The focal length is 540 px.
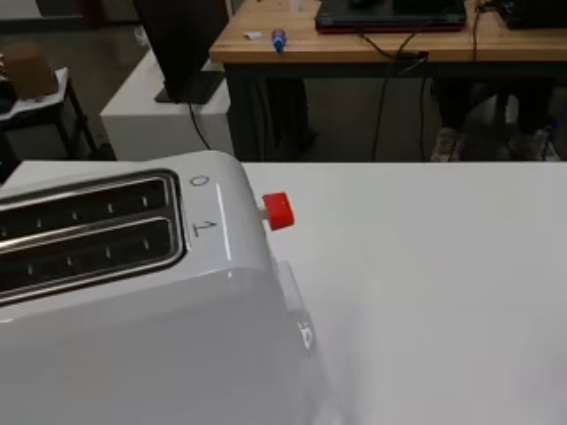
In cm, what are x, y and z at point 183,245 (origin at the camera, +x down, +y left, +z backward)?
(2.0, 6.4, -33.3)

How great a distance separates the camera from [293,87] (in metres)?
2.163

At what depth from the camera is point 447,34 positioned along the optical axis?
1.282 m

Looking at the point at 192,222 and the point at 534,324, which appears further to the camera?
the point at 534,324

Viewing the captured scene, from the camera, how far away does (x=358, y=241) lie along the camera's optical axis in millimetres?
654

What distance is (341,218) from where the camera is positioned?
0.689 meters

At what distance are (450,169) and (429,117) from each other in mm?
1821

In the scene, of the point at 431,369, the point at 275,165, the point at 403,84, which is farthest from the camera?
the point at 403,84

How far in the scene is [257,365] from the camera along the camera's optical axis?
36.4cm

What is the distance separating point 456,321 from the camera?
1.814 feet

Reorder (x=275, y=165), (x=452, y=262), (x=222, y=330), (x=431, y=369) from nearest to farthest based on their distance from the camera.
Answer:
(x=222, y=330) < (x=431, y=369) < (x=452, y=262) < (x=275, y=165)

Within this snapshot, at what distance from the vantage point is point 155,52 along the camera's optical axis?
130.9 centimetres

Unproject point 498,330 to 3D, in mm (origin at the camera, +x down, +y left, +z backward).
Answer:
(117, -211, -539)

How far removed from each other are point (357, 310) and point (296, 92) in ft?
5.680

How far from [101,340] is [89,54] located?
3.438 meters

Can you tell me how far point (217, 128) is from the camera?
5.094 ft

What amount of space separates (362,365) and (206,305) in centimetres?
25.4

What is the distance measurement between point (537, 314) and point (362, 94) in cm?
226.5

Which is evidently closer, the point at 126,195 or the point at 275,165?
the point at 126,195

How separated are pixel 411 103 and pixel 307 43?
1.391 m

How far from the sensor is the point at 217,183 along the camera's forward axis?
0.379 m

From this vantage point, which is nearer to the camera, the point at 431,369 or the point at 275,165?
the point at 431,369

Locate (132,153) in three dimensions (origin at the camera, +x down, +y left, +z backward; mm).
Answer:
(-182, 472, -1655)
